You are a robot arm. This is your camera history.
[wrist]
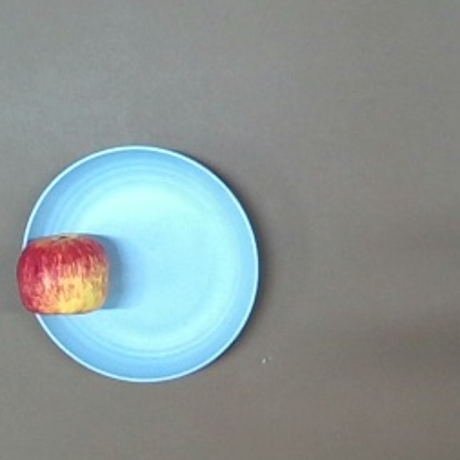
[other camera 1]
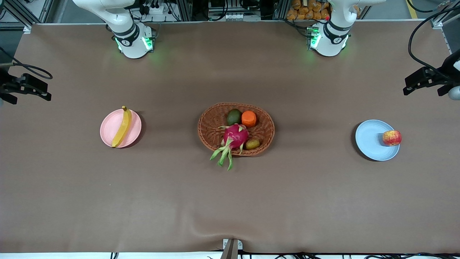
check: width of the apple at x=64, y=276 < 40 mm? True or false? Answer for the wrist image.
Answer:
false
